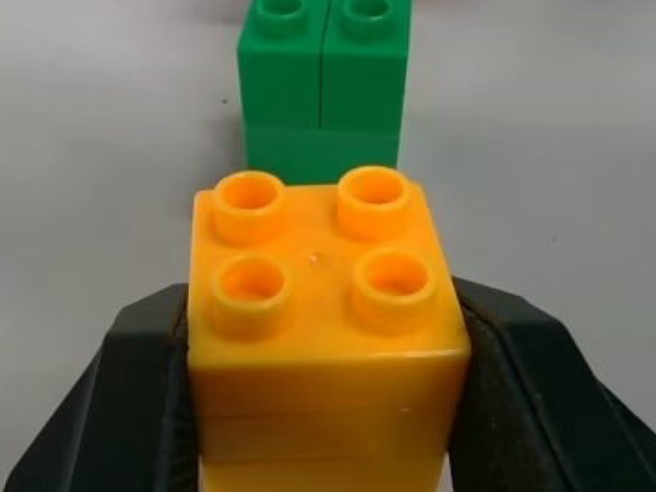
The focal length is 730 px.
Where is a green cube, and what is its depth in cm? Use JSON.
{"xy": [279, 43], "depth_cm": 13.2}
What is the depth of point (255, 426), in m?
0.086
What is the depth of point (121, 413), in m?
0.067
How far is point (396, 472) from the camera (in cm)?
9.5
